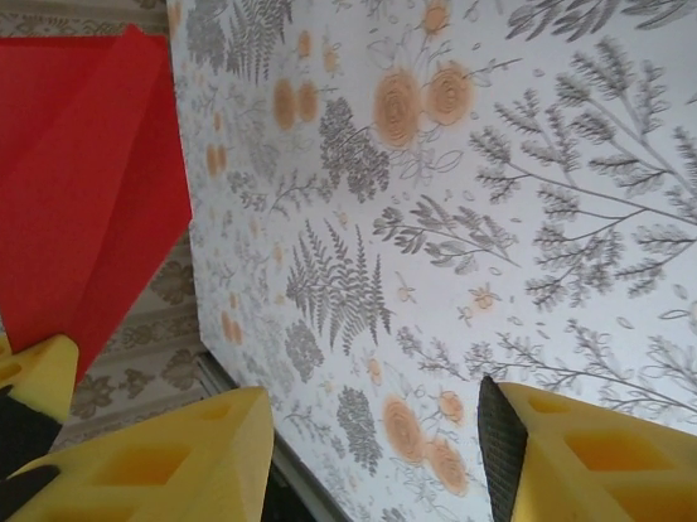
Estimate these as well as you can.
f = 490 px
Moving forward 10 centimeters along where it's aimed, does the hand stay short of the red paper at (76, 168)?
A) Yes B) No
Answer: A
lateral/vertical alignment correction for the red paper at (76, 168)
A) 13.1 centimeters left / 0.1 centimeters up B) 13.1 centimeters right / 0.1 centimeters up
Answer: A
